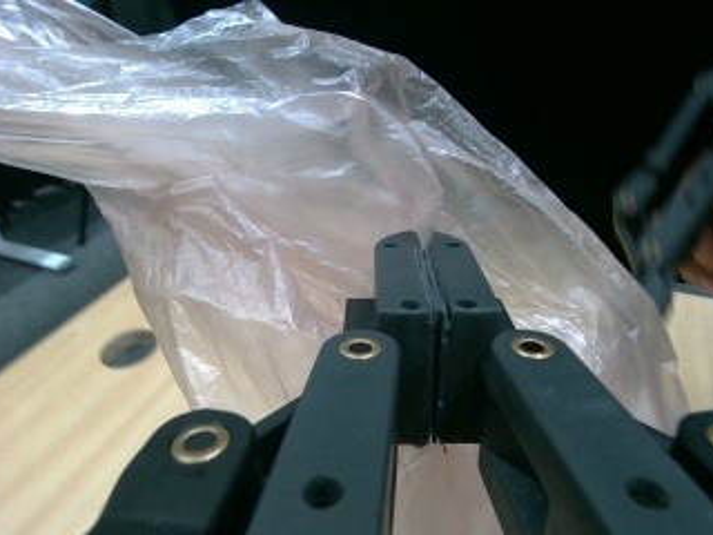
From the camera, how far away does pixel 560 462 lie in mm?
53

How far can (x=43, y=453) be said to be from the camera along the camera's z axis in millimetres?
358

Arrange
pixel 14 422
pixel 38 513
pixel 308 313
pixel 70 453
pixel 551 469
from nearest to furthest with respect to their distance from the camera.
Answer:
pixel 551 469 → pixel 308 313 → pixel 38 513 → pixel 70 453 → pixel 14 422

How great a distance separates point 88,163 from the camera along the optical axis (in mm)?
162

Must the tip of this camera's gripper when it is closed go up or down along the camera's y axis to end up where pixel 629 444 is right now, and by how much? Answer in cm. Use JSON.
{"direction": "down", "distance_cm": 1.8}

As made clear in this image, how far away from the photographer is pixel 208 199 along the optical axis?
160 mm

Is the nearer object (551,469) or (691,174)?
(551,469)

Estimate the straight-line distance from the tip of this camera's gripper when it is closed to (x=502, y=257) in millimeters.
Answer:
58

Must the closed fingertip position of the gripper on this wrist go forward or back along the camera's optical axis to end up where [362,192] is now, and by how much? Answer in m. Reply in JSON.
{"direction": "forward", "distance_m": 0.047}

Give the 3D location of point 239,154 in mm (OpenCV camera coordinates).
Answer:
(-38, -37, 162)

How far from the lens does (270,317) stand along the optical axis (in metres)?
0.153

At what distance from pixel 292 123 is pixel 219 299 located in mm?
63

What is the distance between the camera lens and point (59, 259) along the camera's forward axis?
167.3cm

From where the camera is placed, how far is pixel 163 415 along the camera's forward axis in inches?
14.95

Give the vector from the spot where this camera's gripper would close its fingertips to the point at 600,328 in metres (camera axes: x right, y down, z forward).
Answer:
(0.058, 0.016, 0.029)

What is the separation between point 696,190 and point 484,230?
0.250 ft

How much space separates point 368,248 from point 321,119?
0.048 m

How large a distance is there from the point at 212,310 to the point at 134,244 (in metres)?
0.036

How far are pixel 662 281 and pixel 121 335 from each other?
44.7 cm

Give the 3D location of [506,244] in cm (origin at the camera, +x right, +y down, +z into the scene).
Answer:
(5.0, -0.8, 15.8)

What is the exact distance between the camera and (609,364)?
135mm

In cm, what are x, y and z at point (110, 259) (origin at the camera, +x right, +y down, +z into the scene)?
(-85.9, -2.8, 172.8)

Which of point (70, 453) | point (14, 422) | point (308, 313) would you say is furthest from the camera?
point (14, 422)

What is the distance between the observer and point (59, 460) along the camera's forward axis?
0.353 meters

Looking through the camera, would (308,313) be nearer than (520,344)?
No
